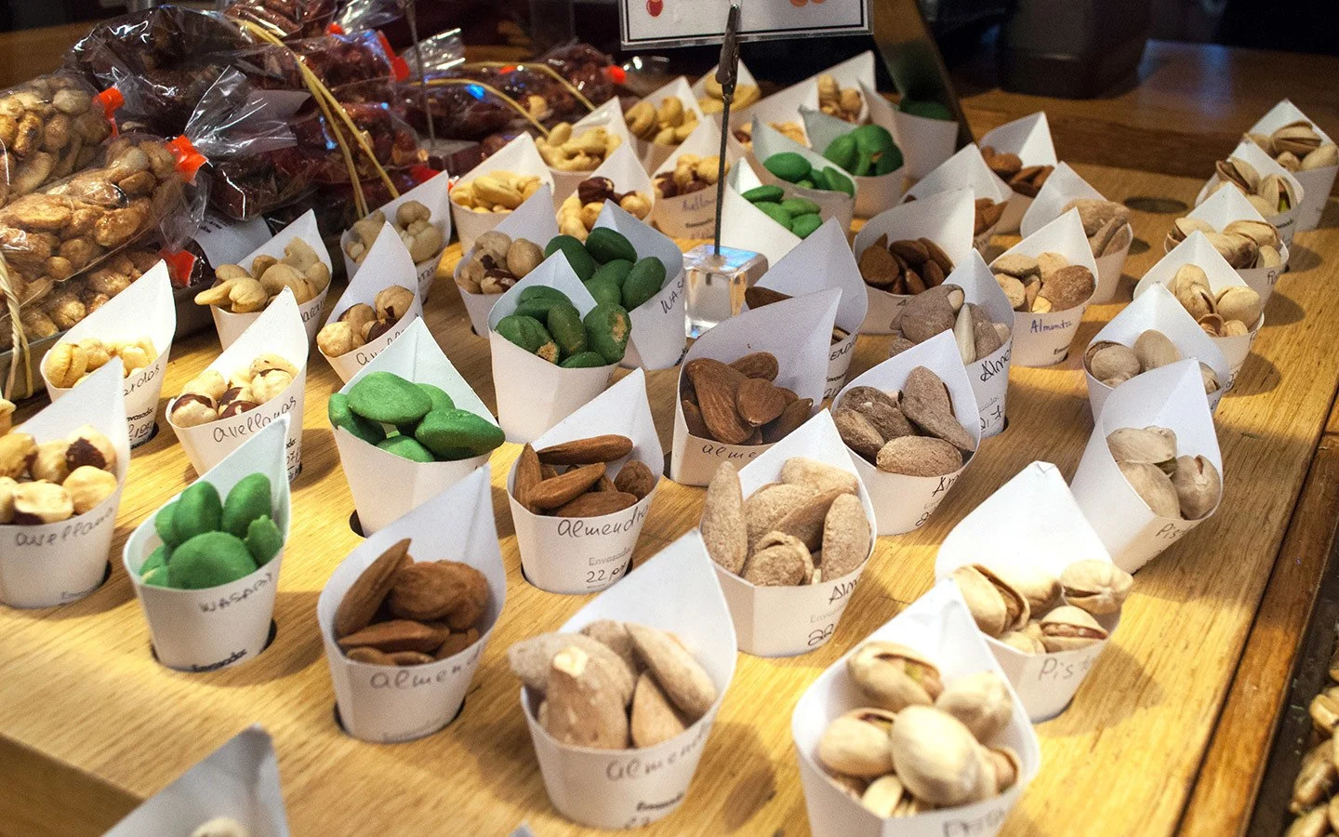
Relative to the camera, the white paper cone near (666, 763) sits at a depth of 38.5 cm.
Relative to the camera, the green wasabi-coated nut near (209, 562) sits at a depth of 42.0 cm.
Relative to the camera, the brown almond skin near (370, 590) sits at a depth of 40.6 cm.
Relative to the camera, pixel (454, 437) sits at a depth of 47.4 cm.
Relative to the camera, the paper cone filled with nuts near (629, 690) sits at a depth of 38.9 cm.
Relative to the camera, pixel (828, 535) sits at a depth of 43.8 cm.
